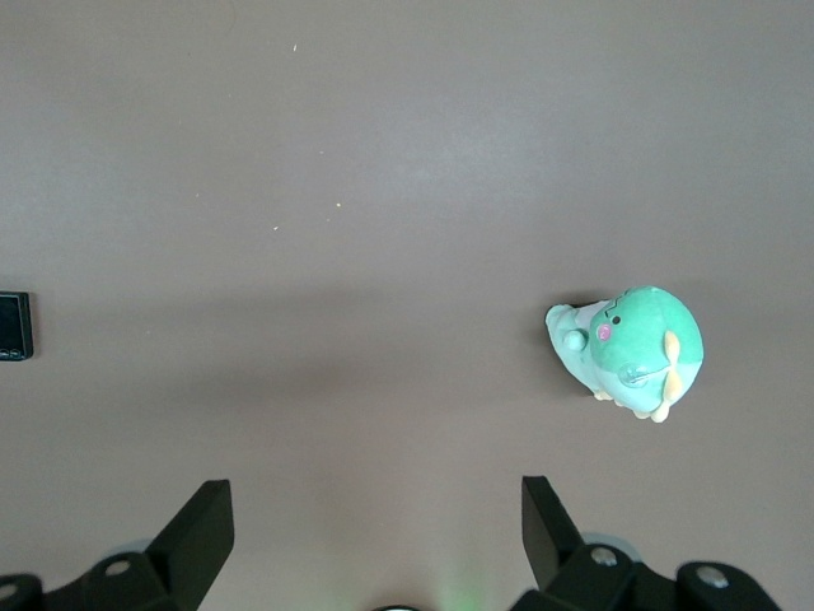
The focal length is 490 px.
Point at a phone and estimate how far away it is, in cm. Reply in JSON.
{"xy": [14, 326], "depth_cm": 58.6}
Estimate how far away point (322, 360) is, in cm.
62.3
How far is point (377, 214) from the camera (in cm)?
59.2
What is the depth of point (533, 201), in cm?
59.7
